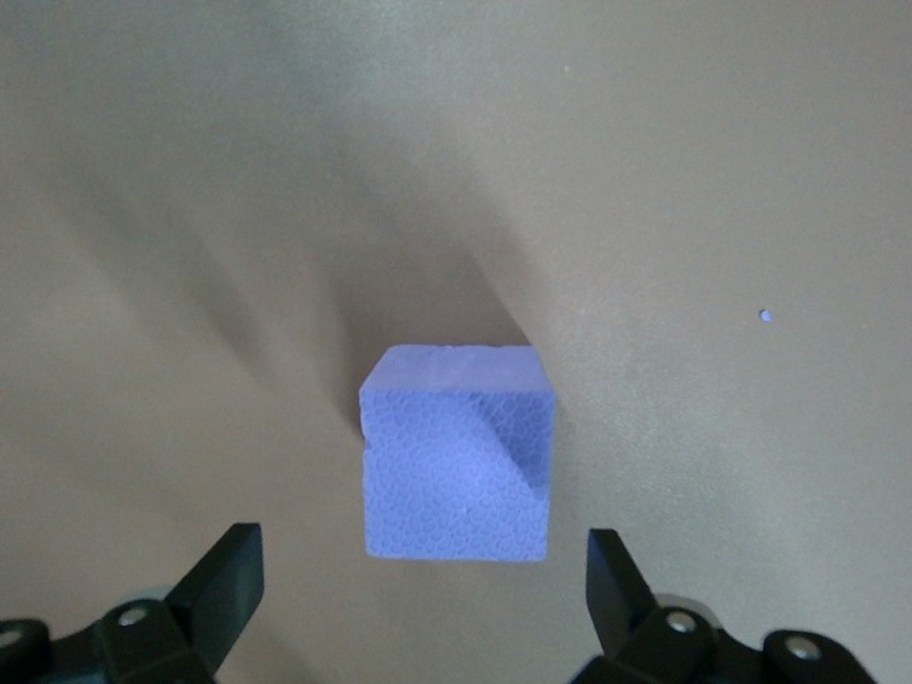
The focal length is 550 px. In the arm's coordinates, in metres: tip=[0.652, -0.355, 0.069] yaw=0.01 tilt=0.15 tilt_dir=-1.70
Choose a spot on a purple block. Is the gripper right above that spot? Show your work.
Purple block: at (458, 419)
Going straight down, the gripper lands at: (429, 530)
Gap right in the image ≈ 0.010 m
Gap up in the image ≈ 0.038 m
Image right, in the arm's axes = (cos(yaw), sin(yaw)) = (cos(0.01), sin(0.01)) = (1.000, 0.010)
Image up, in the arm's axes = (-sin(yaw), cos(yaw)) = (-0.010, 1.000)
Move = gap right · image right + gap up · image up = 0.010 · (1.000, 0.010) + 0.038 · (-0.010, 1.000) = (0.010, 0.038) m
Target = tip + move = (0.652, -0.355) + (0.010, 0.038) = (0.662, -0.317) m
Length of the move = √(0.010² + 0.038²) = 0.039 m
Lined up (within 0.02 m)? 0.039 ≥ 0.02, so no
